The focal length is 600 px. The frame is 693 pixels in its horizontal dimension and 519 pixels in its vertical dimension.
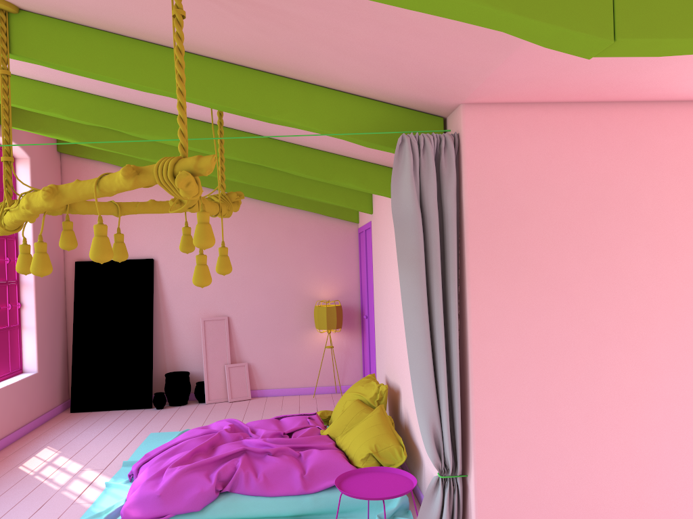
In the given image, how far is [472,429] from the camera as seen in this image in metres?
3.45

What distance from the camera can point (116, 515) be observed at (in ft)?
16.3

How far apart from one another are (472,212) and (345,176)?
2459mm

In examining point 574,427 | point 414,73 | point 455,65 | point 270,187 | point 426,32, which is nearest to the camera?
point 426,32

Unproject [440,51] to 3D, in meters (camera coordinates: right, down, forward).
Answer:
(0.43, -0.99, 2.76)

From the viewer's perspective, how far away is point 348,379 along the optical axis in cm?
944

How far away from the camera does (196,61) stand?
3.63 meters

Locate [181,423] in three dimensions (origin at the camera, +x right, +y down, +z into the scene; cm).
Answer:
(-217, 207, 790)

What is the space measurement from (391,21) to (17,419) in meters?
7.09

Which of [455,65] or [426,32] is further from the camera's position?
[455,65]

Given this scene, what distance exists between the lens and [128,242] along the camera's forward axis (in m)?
9.16

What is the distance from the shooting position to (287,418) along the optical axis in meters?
6.39

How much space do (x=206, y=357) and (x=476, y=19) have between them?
313 inches

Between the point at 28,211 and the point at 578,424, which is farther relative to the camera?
the point at 578,424

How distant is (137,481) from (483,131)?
162 inches

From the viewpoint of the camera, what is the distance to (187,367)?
9.23 m

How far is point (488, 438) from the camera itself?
3447mm

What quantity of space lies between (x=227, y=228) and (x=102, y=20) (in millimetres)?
5929

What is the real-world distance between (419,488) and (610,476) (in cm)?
192

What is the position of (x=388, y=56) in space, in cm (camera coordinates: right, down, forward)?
(21, -104, 297)

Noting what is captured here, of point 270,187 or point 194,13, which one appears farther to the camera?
point 270,187

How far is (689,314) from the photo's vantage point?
3.54m

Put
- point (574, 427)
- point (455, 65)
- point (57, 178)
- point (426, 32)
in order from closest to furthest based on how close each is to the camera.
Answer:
point (426, 32) → point (455, 65) → point (574, 427) → point (57, 178)
